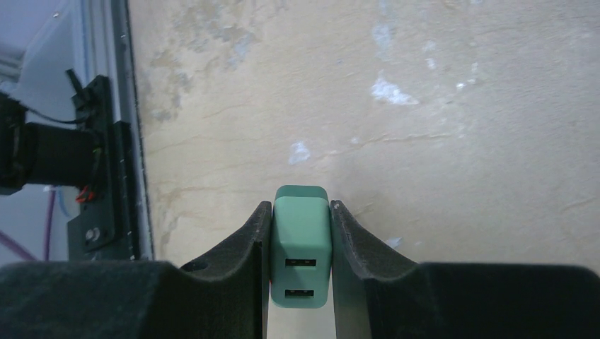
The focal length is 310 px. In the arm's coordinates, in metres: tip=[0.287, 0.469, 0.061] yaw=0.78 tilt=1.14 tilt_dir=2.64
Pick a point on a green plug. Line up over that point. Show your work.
Green plug: at (301, 233)
Where the gripper would land: (344, 209)
Gap right in the picture ≈ 0.016 m (measured parallel to the ground, though from here the point appears left of the landing spot)
Gap up in the picture ≈ -0.013 m
Picture right, in the arm's axes = (cos(yaw), sin(yaw)) = (cos(0.78), sin(0.78)) = (0.711, 0.703)
Picture up, in the arm's axes = (-sin(yaw), cos(yaw)) = (-0.703, 0.711)
Move = gap right * picture right + gap up * picture up = 0.016 * (0.711, 0.703) + (-0.013) * (-0.703, 0.711) = (0.021, 0.002) m
Target = tip + move = (0.287, 0.469) + (0.021, 0.002) = (0.308, 0.471) m
Length of the move = sqrt(0.021^2 + 0.002^2) = 0.021 m
Lined up already (within 0.02 m)? 0.021 >= 0.02, so no
